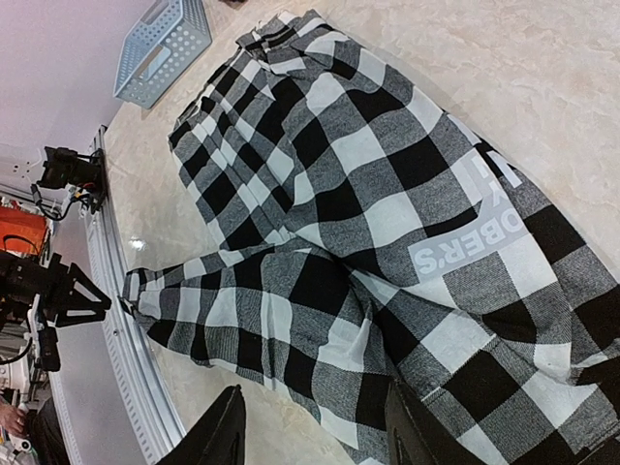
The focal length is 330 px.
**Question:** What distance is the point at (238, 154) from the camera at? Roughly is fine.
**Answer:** That's 36 cm.

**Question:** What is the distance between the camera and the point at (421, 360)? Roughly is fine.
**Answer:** About 21 cm from the camera.

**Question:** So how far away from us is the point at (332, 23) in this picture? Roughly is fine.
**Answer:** Somewhere near 35 cm.

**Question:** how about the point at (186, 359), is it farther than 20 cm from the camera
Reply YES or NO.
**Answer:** YES

